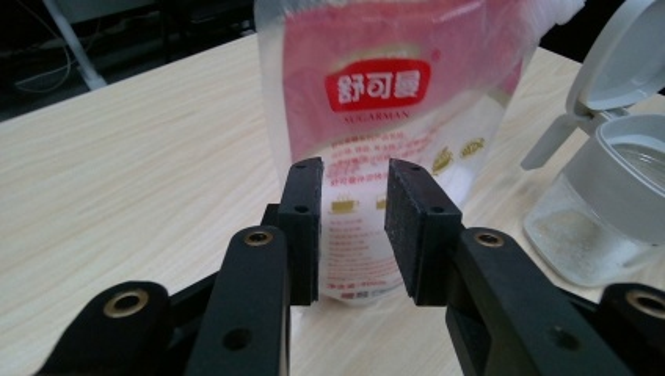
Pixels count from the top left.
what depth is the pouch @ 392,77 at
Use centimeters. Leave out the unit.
11.8

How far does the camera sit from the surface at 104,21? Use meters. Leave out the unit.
1.530

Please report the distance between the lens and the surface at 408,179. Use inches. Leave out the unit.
3.9

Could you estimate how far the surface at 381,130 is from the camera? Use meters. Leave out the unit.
0.132

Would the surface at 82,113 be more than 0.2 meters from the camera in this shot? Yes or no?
yes

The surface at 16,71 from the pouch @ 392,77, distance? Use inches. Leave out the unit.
74.8

